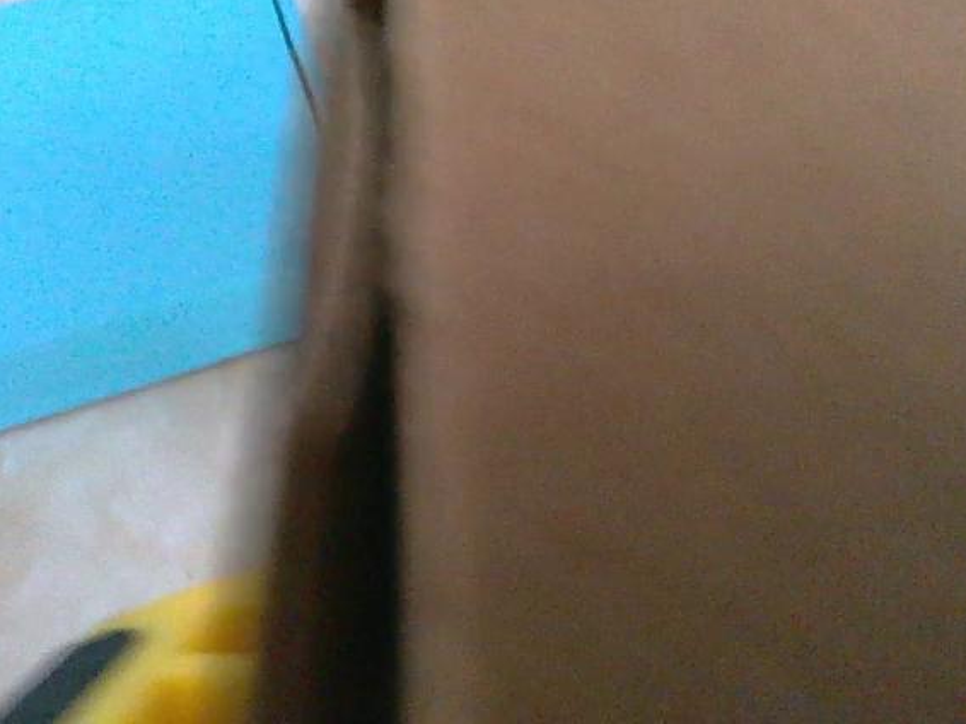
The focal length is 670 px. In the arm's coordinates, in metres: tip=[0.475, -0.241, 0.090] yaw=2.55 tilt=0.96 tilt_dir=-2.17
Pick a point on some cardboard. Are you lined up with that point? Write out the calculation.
Cardboard: pixel (115, 127)
Going straight down, the gripper lands at: (453, 603)
Gap right in the image ≈ -0.096 m
Gap up in the image ≈ 0.123 m
Image right, in the arm's axes = (cos(yaw), sin(yaw)) = (cos(2.55), sin(2.55)) = (-0.830, 0.558)
Image up, in the arm's axes = (-sin(yaw), cos(yaw)) = (-0.558, -0.830)
Move = gap right · image right + gap up · image up = -0.096 · (-0.830, 0.558) + 0.123 · (-0.558, -0.830) = (0.011, -0.156) m
Target = tip + move = (0.475, -0.241) + (0.011, -0.156) = (0.486, -0.397) m
Length of the move = √(0.011² + (-0.156)²) = 0.156 m
Lined up (within 0.02 m)? 0.156 ≥ 0.02, so no
